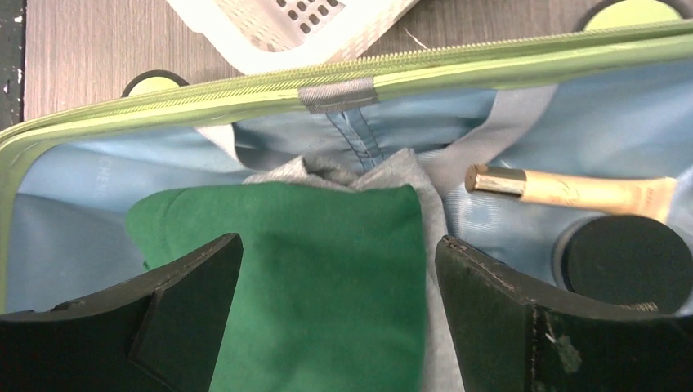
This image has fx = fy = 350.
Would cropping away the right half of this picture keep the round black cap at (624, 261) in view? no
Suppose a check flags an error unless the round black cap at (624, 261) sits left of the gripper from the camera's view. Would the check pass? no
